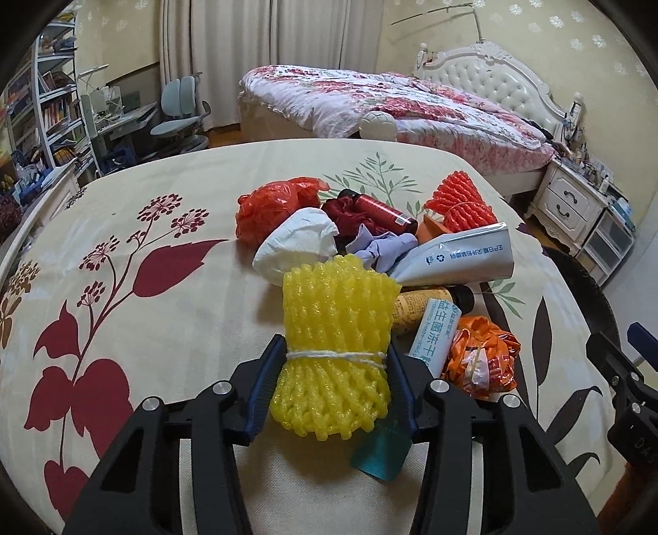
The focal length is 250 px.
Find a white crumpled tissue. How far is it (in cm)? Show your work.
Location: (298, 245)
Edge pixels: (263, 277), (330, 220)
Apparent size = sqrt((330 - 263)^2 + (277 - 220)^2) = 88 px
Actual size ≈ 5.0 cm
Depth = focal length * actual size / apparent size = 250 * 5.0 / 88 = 14.2 cm
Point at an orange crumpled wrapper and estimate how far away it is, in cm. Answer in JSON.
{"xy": [481, 358], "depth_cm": 9.5}
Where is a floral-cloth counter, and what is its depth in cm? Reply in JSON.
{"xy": [165, 288], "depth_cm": 15.5}
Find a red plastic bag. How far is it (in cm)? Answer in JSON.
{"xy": [276, 206], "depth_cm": 15.6}
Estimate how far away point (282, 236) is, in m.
0.133
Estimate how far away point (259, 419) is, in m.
0.071
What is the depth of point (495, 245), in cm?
13.2
